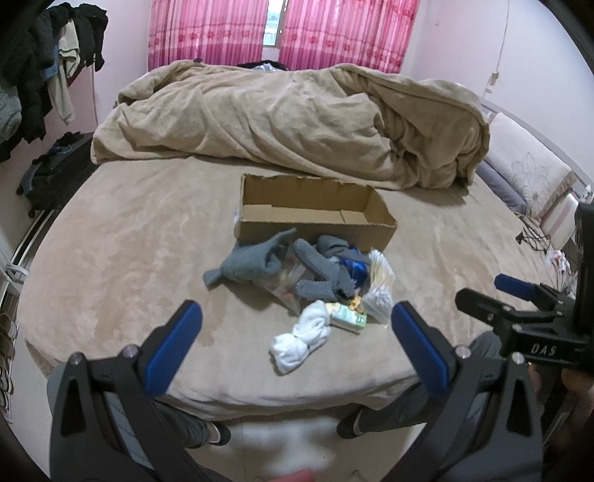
Operator: What's the camera depth reading for the spot at (464, 297)? Reply in plain English.
Robot: The picture puts the spot at (464, 297) at a depth of 0.133 m.
Operator: If I'm looking through this camera, how far away is the small green packet at (349, 317)? Reply in plain English.
Robot: Measured from the camera, the small green packet at (349, 317) is 0.277 m away.
Operator: How far is the rumpled tan blanket at (290, 119) from where the picture was taken? Reply in plain English.
Robot: Measured from the camera, the rumpled tan blanket at (290, 119) is 0.480 m away.
